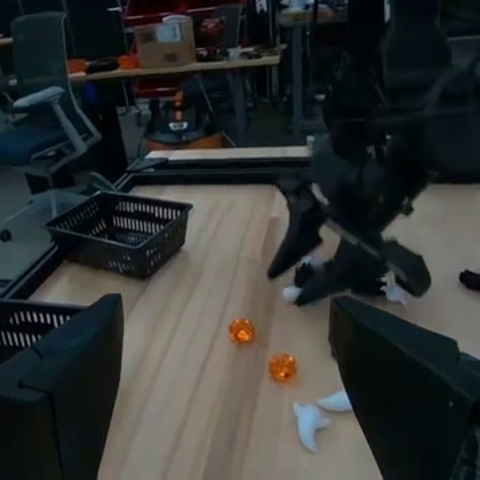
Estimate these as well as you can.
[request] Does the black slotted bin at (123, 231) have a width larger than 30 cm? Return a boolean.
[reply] False
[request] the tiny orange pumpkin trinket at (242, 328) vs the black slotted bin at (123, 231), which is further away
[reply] black slotted bin
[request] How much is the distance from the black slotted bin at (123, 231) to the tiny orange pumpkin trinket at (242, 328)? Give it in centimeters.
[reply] 26.9
